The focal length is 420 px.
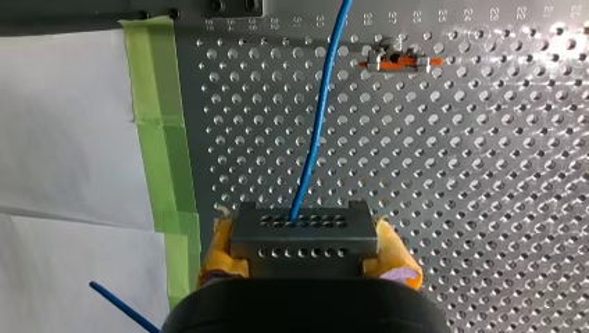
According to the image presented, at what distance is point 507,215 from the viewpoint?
1.281ft

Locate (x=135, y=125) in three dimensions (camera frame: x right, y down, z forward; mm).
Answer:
(-162, -53, 421)

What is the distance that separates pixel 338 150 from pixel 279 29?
0.394ft

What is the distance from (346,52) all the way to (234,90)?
109 millimetres

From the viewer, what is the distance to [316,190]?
1.346ft

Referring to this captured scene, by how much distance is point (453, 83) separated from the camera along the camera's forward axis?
0.359 meters

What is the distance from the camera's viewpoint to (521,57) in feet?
1.124

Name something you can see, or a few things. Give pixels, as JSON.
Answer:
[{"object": "blue cable", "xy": [316, 125]}, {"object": "grey metal connector", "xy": [303, 229]}]

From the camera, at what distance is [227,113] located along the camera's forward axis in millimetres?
400

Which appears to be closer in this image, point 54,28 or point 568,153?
point 568,153

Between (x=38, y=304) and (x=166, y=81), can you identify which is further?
(x=38, y=304)

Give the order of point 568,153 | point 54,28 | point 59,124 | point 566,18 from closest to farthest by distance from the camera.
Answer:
point 566,18 → point 568,153 → point 54,28 → point 59,124

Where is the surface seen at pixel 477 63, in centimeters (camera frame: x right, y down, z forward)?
(15.1, -9.6, 35.0)

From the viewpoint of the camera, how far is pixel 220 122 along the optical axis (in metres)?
0.405

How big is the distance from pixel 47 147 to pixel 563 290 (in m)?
0.543

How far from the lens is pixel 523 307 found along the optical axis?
415mm

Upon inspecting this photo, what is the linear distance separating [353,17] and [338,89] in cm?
6.1

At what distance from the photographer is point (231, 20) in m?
0.371
